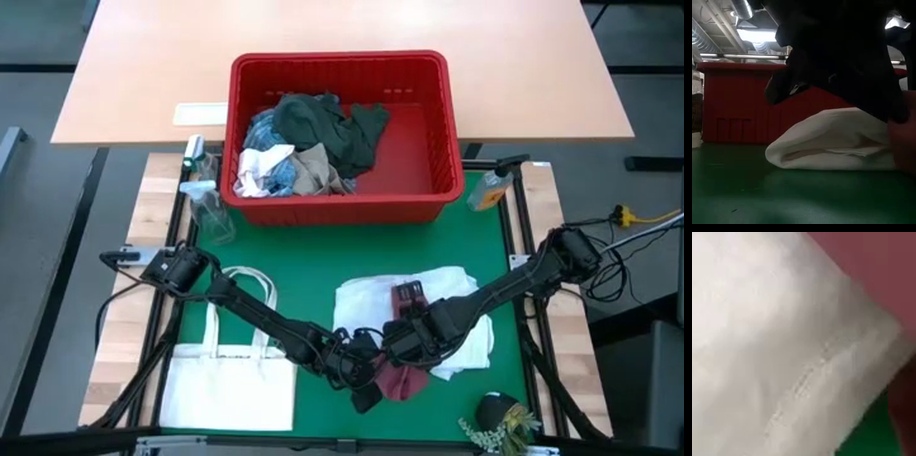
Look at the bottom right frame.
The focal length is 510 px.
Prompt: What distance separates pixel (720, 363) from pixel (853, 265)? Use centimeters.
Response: 3.1 cm

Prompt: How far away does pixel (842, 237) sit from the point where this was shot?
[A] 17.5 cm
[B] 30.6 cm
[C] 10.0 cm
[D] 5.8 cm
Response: [C]

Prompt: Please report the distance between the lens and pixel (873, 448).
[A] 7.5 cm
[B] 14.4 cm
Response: [B]

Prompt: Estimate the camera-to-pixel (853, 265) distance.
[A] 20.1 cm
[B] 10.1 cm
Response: [B]

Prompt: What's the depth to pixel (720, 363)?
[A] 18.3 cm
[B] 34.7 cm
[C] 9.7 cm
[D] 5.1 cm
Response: [C]

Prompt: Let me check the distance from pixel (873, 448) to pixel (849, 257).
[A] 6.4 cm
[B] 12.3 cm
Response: [A]

